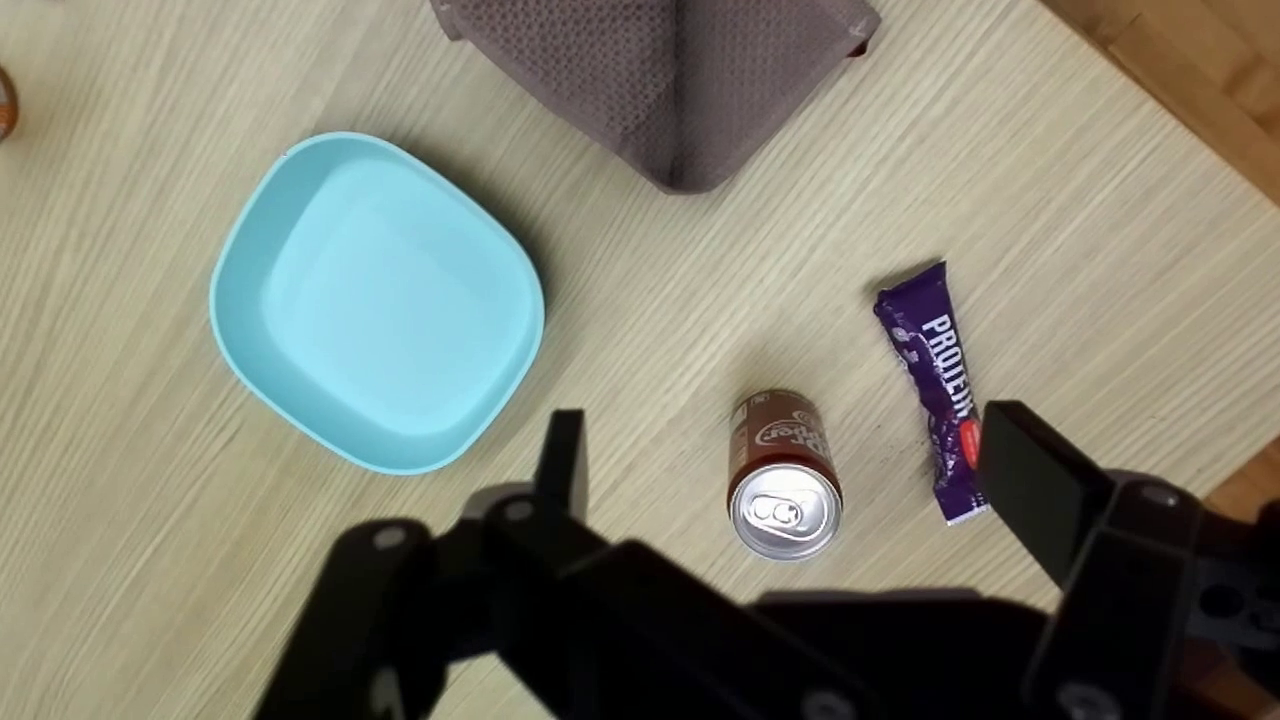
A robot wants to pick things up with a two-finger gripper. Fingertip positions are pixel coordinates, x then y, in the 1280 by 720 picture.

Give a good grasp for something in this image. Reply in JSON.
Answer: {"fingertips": [[708, 489], [856, 474]]}

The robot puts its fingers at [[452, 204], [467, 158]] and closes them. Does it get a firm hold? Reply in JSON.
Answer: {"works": true}

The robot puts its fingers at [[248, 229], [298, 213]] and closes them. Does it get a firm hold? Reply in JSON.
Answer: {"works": false, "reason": "too_narrow"}

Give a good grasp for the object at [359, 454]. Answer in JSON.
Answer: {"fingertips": [[232, 192], [312, 251]]}

